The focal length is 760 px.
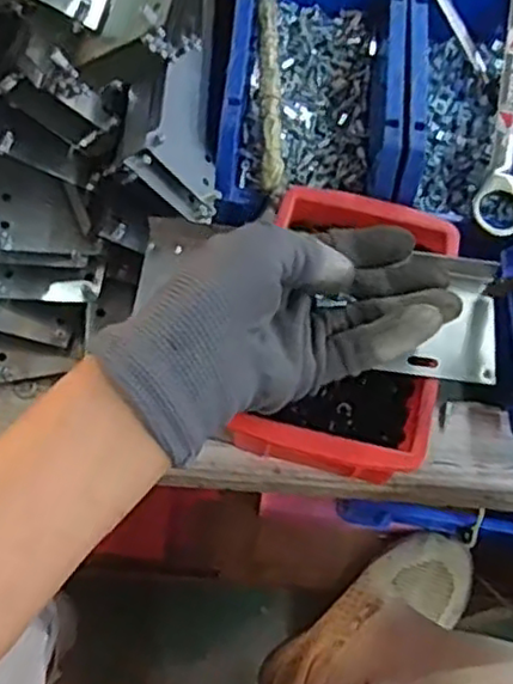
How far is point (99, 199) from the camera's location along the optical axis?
41.0 centimetres

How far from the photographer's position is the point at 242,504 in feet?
2.470

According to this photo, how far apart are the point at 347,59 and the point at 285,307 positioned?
22.2 centimetres

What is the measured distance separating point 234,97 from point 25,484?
244 mm

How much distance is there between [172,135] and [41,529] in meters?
0.215

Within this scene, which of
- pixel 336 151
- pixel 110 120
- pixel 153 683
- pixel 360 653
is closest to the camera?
pixel 110 120

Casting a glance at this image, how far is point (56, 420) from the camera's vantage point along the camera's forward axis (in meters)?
0.286

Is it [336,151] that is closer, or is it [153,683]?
[336,151]

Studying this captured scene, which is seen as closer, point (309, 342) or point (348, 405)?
point (309, 342)

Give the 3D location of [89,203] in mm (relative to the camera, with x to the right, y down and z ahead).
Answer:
(-90, -74, 409)

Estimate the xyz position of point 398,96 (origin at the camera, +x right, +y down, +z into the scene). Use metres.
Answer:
(0.079, -0.136, 0.428)

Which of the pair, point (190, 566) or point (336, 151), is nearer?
point (336, 151)

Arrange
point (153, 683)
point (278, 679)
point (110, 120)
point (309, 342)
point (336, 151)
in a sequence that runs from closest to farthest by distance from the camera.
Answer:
point (309, 342) → point (110, 120) → point (336, 151) → point (278, 679) → point (153, 683)

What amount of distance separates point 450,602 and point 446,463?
1.202 feet

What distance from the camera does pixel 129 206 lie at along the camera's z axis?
1.355 feet

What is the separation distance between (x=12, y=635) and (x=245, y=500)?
47.6 cm

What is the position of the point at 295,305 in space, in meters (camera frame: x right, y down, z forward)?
(0.018, -0.016, 0.349)

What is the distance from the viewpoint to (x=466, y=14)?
478 mm

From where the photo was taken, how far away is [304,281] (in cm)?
33.5

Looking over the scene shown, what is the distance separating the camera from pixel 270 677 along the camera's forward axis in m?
0.710

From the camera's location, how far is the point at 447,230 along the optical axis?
41.8cm

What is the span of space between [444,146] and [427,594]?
1.411ft

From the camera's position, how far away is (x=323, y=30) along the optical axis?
0.489m
